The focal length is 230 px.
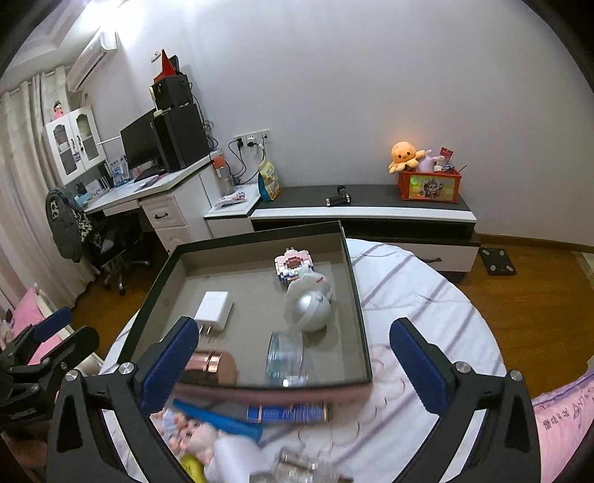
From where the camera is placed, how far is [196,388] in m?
0.178

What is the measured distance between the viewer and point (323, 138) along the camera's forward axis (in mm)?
1171

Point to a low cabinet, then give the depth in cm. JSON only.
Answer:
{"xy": [364, 212], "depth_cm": 101.9}

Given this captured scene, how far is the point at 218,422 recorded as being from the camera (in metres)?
0.168

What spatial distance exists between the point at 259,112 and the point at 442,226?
1172mm

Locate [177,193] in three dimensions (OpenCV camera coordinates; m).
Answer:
(-0.593, -0.314, 1.046)

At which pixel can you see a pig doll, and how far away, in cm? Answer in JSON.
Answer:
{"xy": [189, 435], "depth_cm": 14.7}

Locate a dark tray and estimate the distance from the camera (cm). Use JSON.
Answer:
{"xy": [340, 298], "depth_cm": 28.7}

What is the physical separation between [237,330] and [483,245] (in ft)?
5.491

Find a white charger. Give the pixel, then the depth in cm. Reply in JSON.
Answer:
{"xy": [214, 307], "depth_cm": 28.2}

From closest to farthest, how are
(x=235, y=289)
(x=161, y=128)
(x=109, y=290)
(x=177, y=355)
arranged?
(x=177, y=355) < (x=235, y=289) < (x=161, y=128) < (x=109, y=290)

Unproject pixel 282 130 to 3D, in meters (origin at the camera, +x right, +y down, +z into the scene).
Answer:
(-0.059, -0.723, 1.198)

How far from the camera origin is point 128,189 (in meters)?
1.279

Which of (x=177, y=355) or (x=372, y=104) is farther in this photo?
(x=372, y=104)

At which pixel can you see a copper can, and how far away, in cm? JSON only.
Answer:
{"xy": [212, 368], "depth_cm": 19.0}

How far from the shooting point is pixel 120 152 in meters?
1.564

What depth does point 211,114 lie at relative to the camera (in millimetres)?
1210

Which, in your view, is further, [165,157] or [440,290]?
[165,157]

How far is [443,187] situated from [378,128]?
0.464 m

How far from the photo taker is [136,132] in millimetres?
1206

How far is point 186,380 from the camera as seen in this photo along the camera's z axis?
0.574 ft

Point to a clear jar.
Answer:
(286, 359)

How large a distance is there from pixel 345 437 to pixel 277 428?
66 millimetres
